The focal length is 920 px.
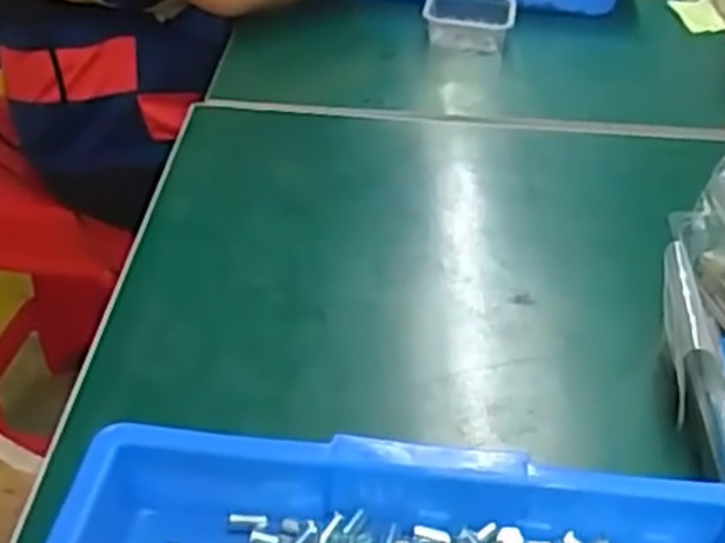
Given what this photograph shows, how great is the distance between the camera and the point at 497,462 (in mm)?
402

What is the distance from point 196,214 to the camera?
0.608 meters

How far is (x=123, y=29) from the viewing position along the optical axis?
0.981 m

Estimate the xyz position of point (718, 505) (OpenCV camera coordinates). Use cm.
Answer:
(15.6, 10.2, 38.3)

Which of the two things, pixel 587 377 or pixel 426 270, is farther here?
pixel 426 270

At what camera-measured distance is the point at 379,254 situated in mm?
589

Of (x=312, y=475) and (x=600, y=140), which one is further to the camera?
(x=600, y=140)

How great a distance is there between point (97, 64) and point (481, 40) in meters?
0.387

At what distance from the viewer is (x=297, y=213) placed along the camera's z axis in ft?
2.033

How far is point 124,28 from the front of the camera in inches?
38.56

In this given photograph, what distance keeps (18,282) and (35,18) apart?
49.0 cm

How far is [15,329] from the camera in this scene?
1.533 m

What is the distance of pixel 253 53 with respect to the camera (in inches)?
32.47

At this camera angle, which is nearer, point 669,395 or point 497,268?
point 669,395

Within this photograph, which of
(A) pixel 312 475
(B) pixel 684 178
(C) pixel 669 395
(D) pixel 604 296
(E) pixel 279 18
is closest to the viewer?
(A) pixel 312 475

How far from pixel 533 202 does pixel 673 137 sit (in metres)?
0.146

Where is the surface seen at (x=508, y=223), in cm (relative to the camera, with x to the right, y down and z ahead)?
(10.2, -3.3, 62.8)

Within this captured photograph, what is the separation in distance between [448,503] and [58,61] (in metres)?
0.704

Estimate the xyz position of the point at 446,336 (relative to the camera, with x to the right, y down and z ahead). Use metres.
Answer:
(0.050, 0.038, 0.529)

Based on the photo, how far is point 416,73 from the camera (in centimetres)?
84.0

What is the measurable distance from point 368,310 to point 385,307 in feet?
0.036

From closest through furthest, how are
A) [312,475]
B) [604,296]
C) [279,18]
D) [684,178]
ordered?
[312,475]
[604,296]
[684,178]
[279,18]

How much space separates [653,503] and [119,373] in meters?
0.284
